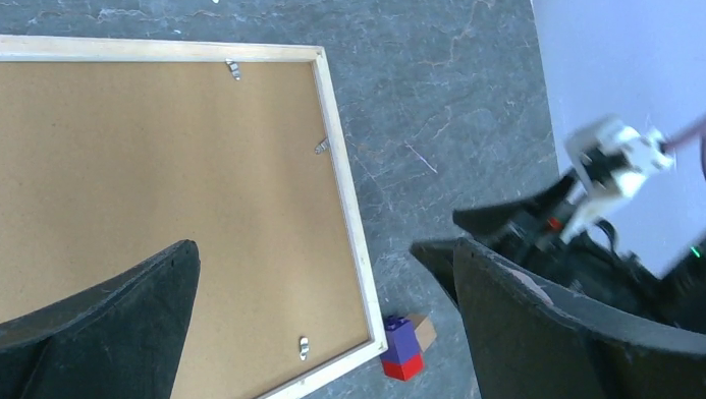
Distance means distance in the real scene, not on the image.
Euclidean distance point [153, 24] to point [476, 195]	18.5 inches
point [153, 24] depth value	14.6 inches
nearer item, point [576, 122] vs point [317, 119]	Point [317, 119]
